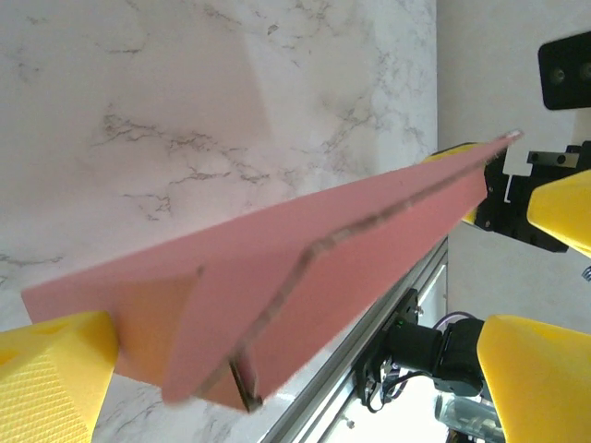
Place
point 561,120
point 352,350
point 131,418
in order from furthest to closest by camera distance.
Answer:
point 561,120 > point 352,350 > point 131,418

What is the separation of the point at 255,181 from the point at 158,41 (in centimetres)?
10.7

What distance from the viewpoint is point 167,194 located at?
0.20m

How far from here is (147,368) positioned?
94mm

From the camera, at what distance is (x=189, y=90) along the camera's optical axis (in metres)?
0.21

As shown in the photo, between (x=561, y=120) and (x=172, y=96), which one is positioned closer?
(x=172, y=96)

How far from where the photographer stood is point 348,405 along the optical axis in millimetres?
432

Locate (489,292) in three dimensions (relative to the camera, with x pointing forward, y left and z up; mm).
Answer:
(727, -396, -146)

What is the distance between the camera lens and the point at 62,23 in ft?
0.51

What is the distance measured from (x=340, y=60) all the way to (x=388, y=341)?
357 mm

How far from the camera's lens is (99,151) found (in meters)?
0.17

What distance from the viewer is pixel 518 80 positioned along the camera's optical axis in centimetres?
57.2

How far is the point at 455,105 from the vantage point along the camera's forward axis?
635 mm

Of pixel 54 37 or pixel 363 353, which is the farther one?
pixel 363 353

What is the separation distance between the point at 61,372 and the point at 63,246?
0.353 feet

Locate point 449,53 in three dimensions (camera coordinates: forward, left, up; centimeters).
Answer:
(61.4, -26.5, 28.6)

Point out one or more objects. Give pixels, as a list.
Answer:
- box (305, 258)

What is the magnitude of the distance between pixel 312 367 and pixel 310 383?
0.02 m
